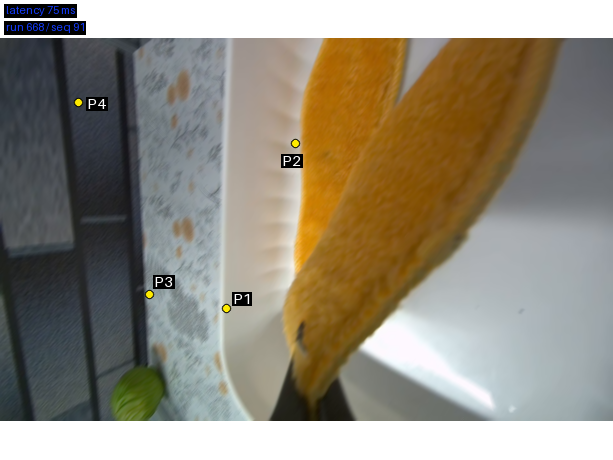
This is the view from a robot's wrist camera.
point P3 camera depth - 484mm
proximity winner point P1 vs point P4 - Point P1
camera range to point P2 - 191mm
